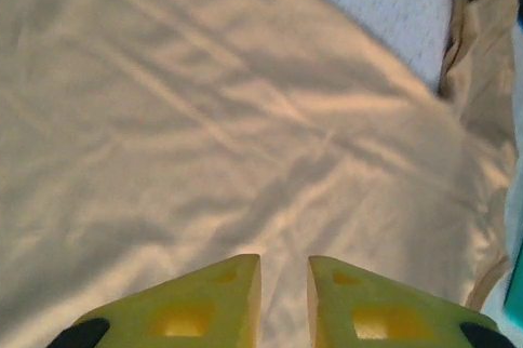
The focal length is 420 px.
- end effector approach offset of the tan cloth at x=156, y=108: 11.8 cm.
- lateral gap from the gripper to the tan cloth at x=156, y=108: Left by 6.3 cm.
